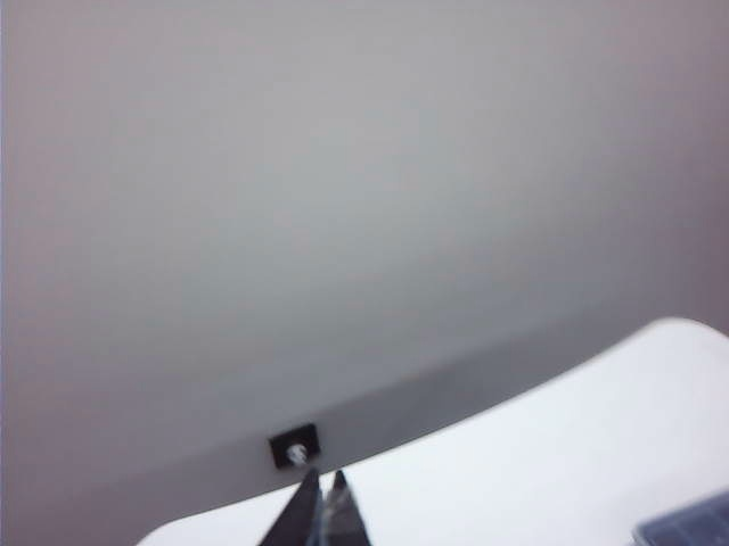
Compute the depth of the point at x=581, y=297 in camera coordinates. Answer in a sentence.
By my estimate, the point at x=581, y=297 is 41.6 in from the camera.
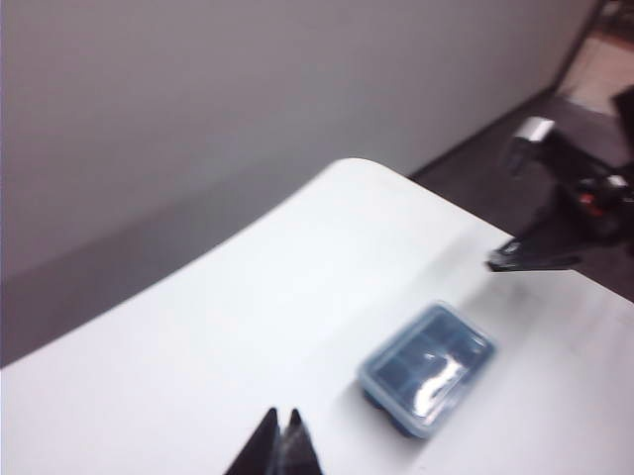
Compute the depth of the point at x=617, y=448 in camera coordinates. Answer in a sentence.
By my estimate, the point at x=617, y=448 is 13.9 in from the camera.
